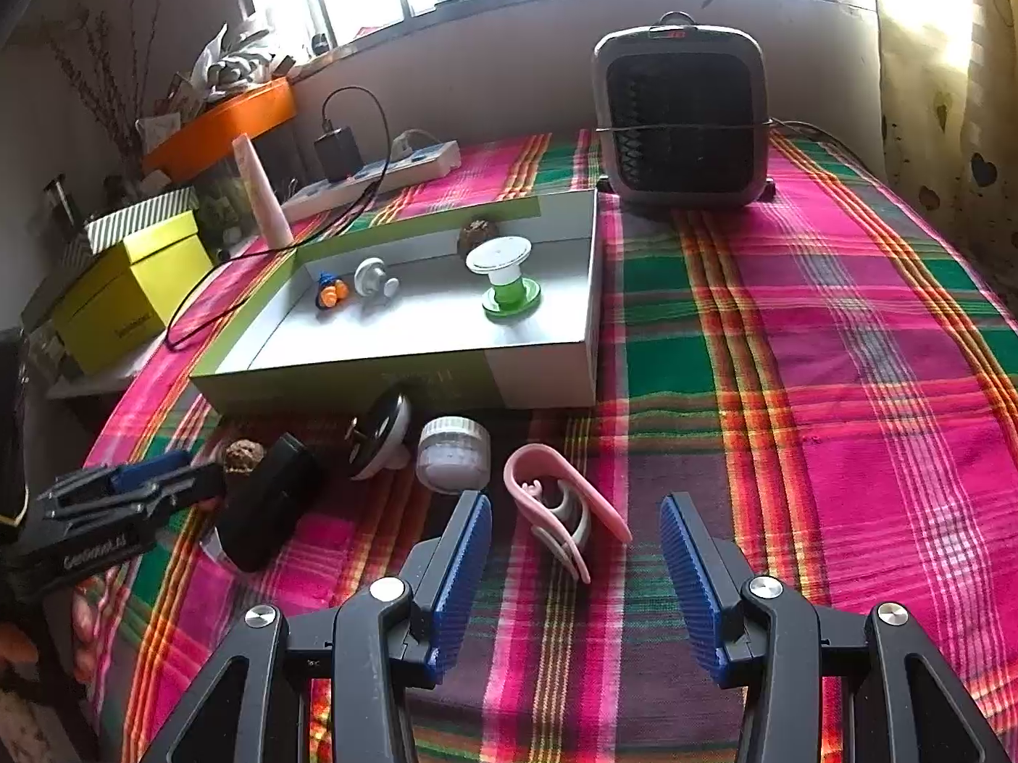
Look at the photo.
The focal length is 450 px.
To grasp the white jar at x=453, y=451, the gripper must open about 2.6 centimeters.
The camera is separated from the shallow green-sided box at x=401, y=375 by 17.5 centimeters.
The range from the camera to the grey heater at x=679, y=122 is 24.3 centimeters.
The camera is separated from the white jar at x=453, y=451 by 14.8 centimeters.
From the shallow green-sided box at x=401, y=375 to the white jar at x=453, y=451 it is 4.9 centimeters.
